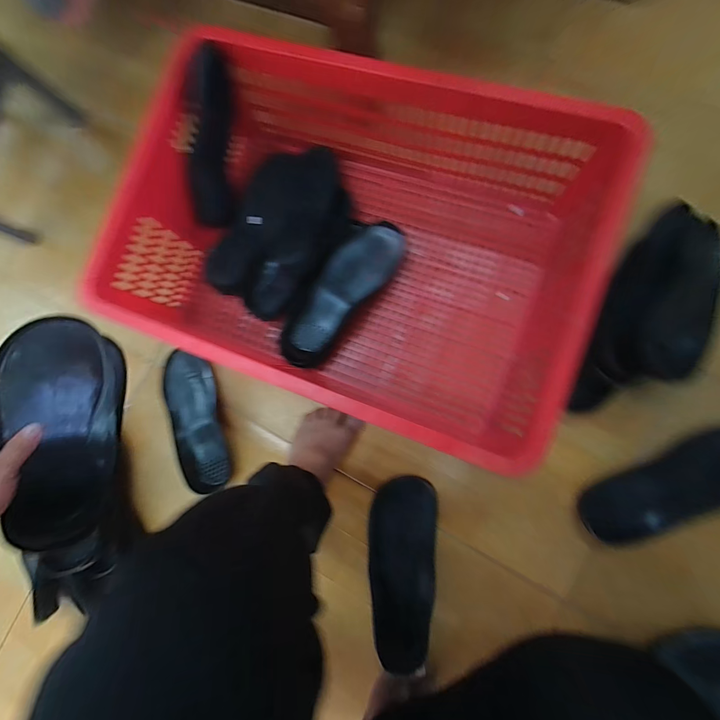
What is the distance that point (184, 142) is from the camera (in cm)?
47.3

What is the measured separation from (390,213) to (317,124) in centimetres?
18.0

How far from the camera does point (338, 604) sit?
0.500m

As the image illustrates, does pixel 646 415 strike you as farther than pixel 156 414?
No

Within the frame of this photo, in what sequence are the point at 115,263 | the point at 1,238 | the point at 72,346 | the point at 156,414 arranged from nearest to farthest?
the point at 72,346 < the point at 115,263 < the point at 156,414 < the point at 1,238

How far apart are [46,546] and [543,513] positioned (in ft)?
2.173

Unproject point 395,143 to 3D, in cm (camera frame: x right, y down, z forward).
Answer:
(5.5, -33.5, 49.4)

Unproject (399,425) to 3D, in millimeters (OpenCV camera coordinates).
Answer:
(43, 73, 354)

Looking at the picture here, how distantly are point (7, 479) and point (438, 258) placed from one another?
60.8 centimetres

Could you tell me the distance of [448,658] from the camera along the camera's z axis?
0.487 metres

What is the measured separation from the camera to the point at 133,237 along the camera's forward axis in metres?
0.452

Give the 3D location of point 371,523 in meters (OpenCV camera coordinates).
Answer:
(0.018, 0.263, 0.513)

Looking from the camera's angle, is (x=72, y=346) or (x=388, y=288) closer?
(x=72, y=346)

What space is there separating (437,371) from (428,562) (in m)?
0.294

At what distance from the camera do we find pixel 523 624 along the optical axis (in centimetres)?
48.1

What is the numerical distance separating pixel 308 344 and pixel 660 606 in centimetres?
68.0

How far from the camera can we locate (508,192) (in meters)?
0.501

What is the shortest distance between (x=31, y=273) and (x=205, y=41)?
0.578m

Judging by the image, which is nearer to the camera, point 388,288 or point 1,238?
point 388,288

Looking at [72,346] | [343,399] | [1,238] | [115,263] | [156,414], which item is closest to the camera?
[343,399]

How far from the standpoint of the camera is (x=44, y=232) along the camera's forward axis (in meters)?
0.659

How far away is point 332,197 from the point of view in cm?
52.6

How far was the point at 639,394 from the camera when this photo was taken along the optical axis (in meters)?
0.442
